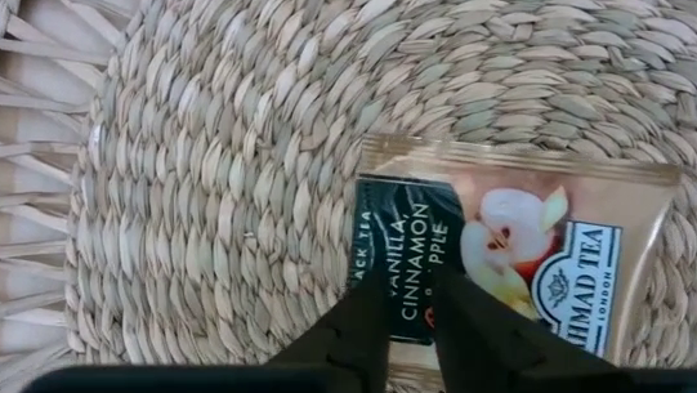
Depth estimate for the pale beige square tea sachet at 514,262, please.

Roughly 4.3 in from the viewpoint.

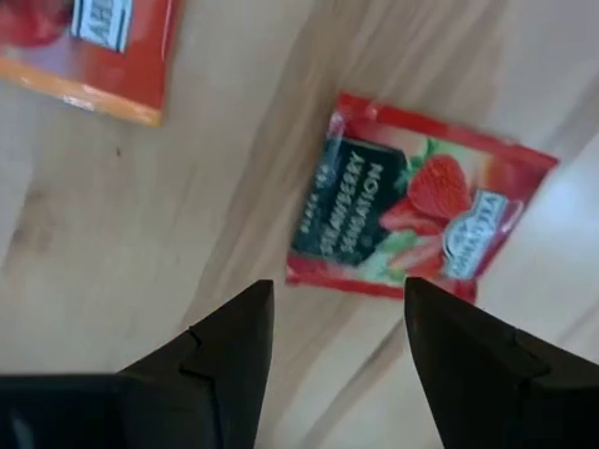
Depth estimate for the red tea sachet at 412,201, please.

Roughly 5.4 in from the viewpoint.

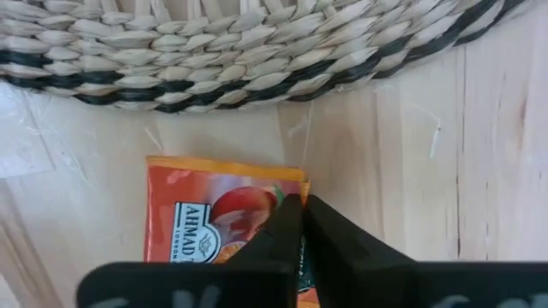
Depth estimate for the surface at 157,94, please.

Roughly 3.5 in from the viewpoint.

